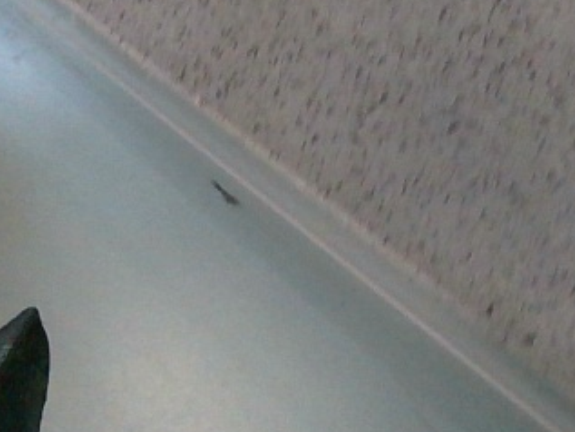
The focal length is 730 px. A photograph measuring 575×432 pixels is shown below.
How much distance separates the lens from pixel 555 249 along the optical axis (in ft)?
0.652

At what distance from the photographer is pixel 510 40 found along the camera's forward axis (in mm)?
216

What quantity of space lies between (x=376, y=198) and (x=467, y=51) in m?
0.053

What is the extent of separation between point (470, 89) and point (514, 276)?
0.057m

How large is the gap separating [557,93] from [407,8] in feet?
0.173

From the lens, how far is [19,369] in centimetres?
8.8

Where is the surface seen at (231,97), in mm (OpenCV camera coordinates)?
(-18, -38, 227)

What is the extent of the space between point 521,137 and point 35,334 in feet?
0.513

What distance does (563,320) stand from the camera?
194 millimetres

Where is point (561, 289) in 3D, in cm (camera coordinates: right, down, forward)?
(7.3, 1.9, 19.6)

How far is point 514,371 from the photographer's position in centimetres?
20.6

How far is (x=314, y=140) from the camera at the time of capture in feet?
0.718

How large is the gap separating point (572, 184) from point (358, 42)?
7.6 centimetres

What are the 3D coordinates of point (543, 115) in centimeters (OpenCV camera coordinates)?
(7.4, -2.9, 20.9)

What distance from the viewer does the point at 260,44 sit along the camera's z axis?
0.756 ft

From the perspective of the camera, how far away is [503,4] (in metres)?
0.220

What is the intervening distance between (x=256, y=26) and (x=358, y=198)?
67 millimetres

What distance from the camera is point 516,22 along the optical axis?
0.218m
